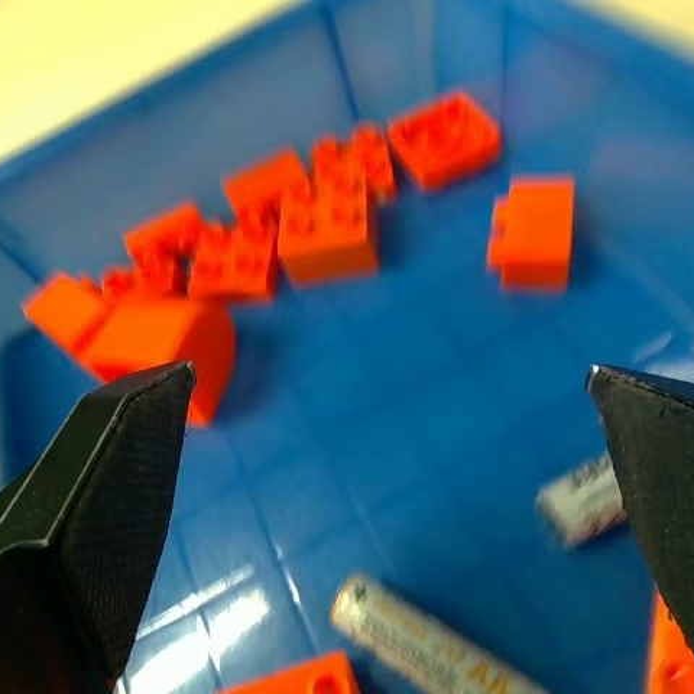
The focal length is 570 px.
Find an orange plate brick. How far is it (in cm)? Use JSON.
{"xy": [448, 138], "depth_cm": 20.7}
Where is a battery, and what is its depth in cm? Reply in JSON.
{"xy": [583, 505], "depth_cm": 13.2}
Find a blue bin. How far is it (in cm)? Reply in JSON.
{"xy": [404, 476], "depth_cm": 15.4}
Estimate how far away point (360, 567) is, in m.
0.145
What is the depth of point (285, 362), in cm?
18.6
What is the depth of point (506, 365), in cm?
16.3
